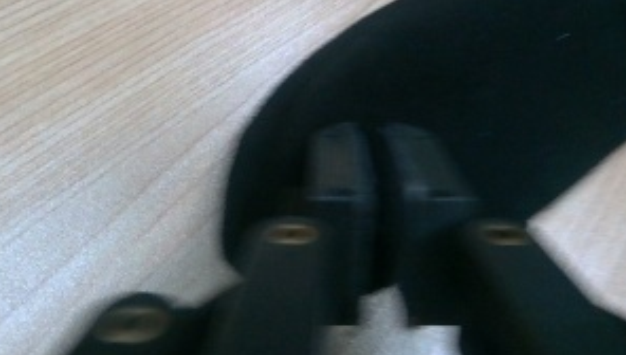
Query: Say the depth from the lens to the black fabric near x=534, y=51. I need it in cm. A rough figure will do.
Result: 13 centimeters.
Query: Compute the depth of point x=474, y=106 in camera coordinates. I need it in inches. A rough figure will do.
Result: 5 inches.
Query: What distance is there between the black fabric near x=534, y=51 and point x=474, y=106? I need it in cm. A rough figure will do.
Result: 3 centimeters.
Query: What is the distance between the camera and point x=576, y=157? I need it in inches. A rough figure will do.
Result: 4 inches.
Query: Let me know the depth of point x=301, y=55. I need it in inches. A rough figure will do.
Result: 5 inches.
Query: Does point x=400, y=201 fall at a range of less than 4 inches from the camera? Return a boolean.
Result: True
